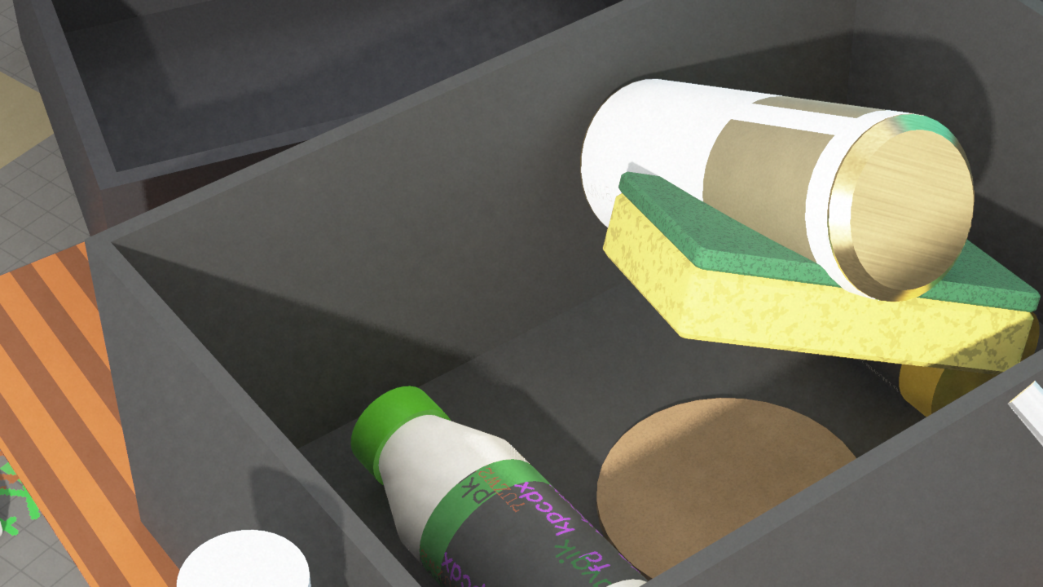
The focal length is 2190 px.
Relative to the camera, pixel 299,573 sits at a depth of 49.7 centimetres.
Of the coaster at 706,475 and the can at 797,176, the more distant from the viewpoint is the coaster.
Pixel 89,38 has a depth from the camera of 89.3 centimetres.
